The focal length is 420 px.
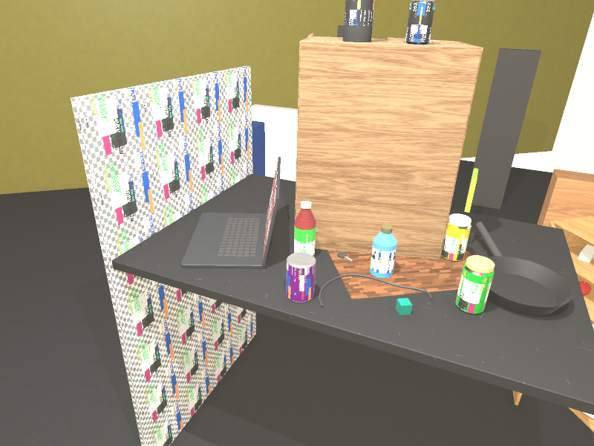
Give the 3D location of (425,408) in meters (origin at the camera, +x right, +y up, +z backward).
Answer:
(0.589, -0.852, -1.947)

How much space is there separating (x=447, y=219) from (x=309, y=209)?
40.5 cm

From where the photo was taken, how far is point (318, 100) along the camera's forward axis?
44.64 inches

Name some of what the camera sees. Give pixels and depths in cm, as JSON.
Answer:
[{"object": "block", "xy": [403, 306], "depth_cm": 103.7}, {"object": "can", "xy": [300, 276], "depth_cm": 104.4}, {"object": "bottle", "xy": [305, 230], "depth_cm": 121.5}]

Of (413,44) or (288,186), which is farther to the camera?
(288,186)

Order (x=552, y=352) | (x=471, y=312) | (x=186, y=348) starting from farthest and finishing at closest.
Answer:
(x=186, y=348) → (x=471, y=312) → (x=552, y=352)

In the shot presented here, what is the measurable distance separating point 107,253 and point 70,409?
110.7 centimetres

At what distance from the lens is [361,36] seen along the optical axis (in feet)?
3.621

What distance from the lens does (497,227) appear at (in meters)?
1.503

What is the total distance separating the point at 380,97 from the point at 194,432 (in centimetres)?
155.1

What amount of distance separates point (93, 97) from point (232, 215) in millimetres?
596

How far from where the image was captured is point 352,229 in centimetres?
128.8

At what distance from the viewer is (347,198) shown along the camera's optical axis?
1.246 meters

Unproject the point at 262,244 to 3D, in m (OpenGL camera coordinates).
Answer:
(-0.108, -0.066, -1.327)

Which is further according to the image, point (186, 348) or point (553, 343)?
point (186, 348)

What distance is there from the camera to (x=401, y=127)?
113.7cm

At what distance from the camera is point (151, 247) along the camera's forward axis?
131.2cm

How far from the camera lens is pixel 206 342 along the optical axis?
1.859 metres
